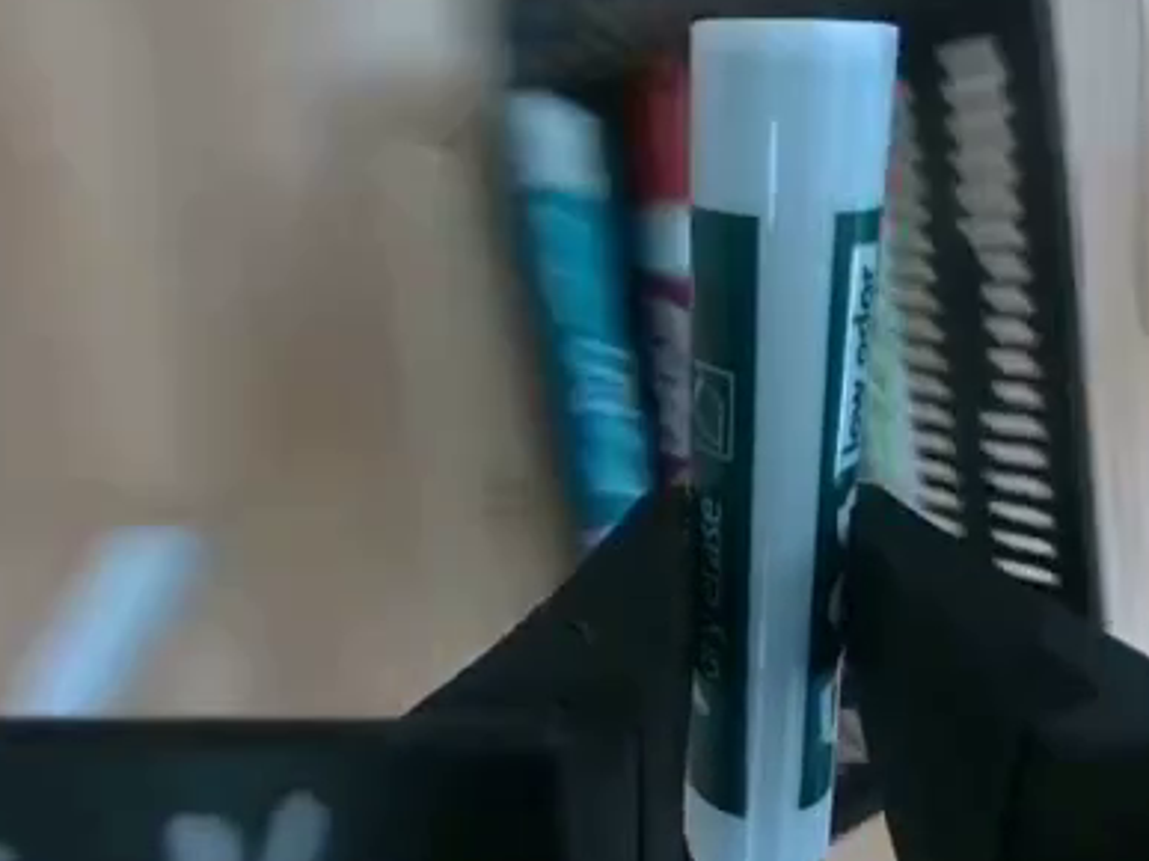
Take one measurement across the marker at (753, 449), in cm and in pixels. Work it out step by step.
Actual size ≈ 1.5 cm
Opposite edges: (693, 449), (859, 450)
Size in the image = √((859 − 693)² + (450 − 449)²) = 166 px
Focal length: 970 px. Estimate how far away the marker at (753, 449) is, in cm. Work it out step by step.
Depth = focal length × actual size / size in the image = 970 × 1.5 / 166 = 8.8 cm
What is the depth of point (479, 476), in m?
0.192
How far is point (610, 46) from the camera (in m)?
0.155
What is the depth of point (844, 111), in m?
0.077
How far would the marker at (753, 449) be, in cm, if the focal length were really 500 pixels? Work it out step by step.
Depth = focal length × actual size / size in the image = 500 × 1.5 / 166 = 4.5 cm
